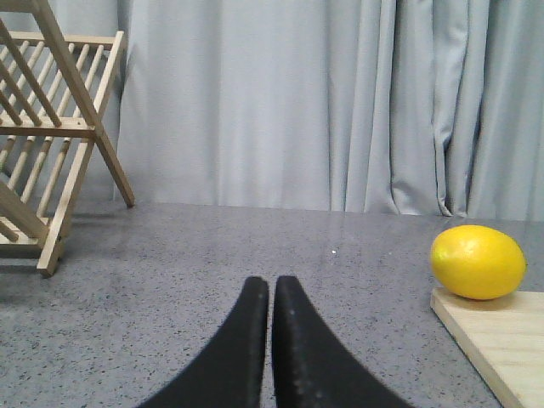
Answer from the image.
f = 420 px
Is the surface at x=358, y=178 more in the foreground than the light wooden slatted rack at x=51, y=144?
no
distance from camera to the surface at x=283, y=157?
72 cm from the camera.
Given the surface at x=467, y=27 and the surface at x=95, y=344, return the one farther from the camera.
Farther: the surface at x=467, y=27
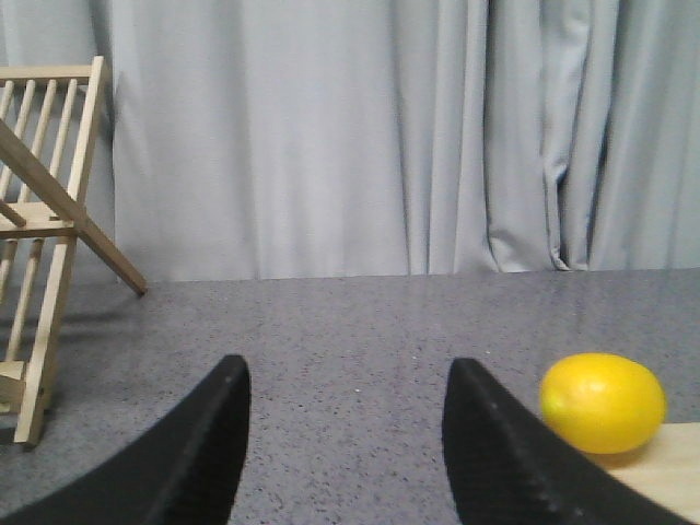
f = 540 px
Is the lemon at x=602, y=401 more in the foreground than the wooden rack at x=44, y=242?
yes
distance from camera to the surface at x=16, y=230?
47 cm from the camera.
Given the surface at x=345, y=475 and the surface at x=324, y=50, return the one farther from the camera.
Farther: the surface at x=324, y=50
